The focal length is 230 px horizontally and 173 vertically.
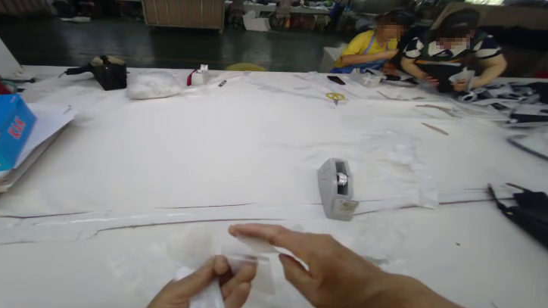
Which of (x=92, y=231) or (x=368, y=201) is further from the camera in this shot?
(x=368, y=201)

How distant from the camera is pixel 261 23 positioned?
17.433 feet

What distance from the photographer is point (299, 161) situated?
2.839 feet

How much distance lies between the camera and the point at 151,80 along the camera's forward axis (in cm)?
98.7

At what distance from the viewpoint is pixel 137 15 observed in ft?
18.879

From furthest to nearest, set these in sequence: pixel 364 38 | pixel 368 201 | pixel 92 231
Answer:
1. pixel 364 38
2. pixel 368 201
3. pixel 92 231

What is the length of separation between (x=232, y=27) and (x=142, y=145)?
6.094 meters

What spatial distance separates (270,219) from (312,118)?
2.158 feet

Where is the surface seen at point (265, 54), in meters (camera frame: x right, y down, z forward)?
(-0.164, -2.844, 4.663)

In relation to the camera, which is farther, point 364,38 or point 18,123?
point 364,38

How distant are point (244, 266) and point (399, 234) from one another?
23.48 inches

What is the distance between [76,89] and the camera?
1.037m

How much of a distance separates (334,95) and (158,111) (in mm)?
988

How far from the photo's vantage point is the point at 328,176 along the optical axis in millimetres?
766

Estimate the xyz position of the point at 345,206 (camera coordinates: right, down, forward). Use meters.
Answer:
(0.177, 0.171, 0.676)

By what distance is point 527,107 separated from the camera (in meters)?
1.503

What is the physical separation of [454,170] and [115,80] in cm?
155.3

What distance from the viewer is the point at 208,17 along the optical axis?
4359 millimetres

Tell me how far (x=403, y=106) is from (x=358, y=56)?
64.6cm

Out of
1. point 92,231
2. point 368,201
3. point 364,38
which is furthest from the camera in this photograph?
point 364,38

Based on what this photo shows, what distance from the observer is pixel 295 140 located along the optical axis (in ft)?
3.164

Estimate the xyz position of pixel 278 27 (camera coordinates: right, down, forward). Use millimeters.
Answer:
(175, -5121, 6467)
